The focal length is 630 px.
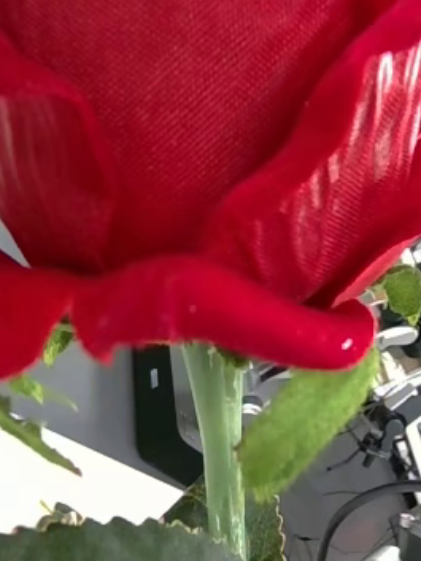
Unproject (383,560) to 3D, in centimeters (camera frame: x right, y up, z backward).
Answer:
(6.1, -9.9, -21.6)

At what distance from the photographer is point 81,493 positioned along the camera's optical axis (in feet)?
2.261

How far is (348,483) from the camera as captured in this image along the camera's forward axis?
440.9 cm

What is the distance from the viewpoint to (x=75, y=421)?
6.746ft

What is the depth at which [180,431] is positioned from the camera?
225.6cm

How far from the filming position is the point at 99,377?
7.608ft

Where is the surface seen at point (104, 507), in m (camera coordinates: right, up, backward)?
(-0.119, -0.257, -0.708)

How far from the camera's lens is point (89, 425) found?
2.117m

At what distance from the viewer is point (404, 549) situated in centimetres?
21.3

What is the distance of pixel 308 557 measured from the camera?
320.7cm
